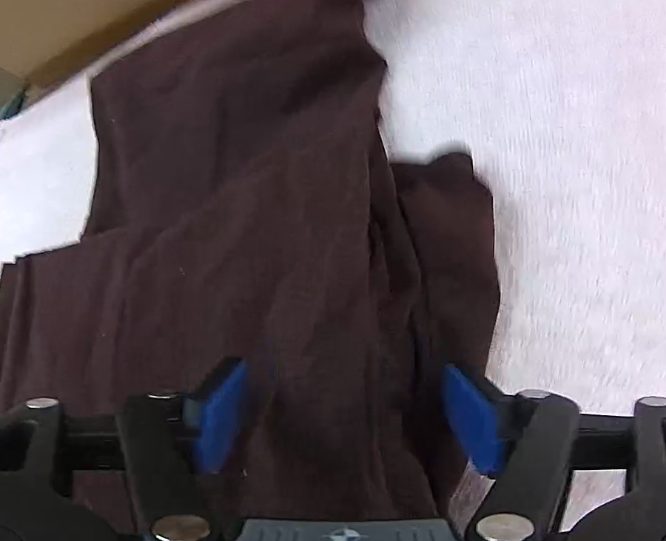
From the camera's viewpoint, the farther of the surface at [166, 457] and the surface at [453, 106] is the surface at [453, 106].
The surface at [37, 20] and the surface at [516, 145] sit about forty-four centimetres from each other.
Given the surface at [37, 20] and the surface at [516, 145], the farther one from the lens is the surface at [37, 20].
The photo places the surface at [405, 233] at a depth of eighteen centimetres.
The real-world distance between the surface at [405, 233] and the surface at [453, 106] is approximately ten centimetres.
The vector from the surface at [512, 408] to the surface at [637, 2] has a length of twenty-two centimetres.
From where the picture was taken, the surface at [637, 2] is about twenty-one centimetres away.
